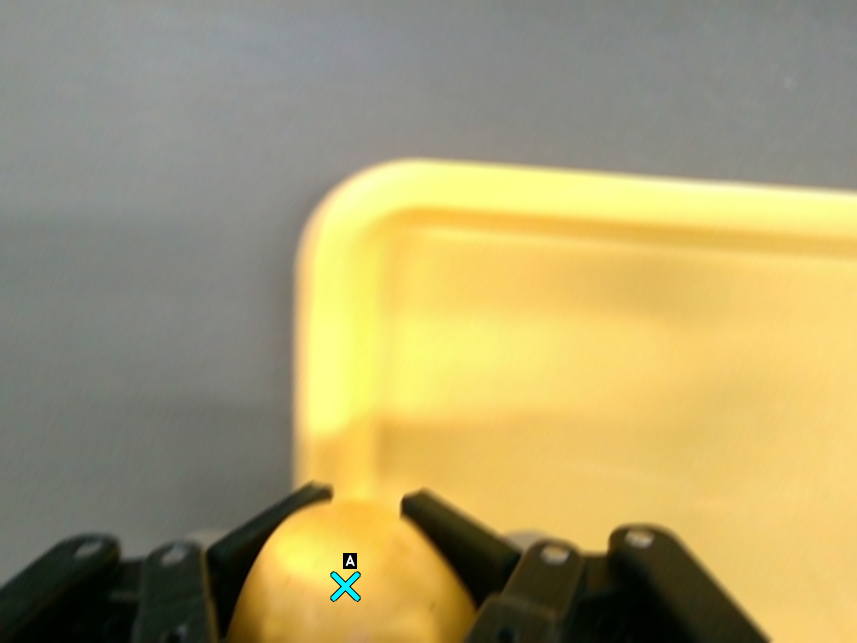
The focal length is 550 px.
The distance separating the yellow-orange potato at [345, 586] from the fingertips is 6.6 cm.
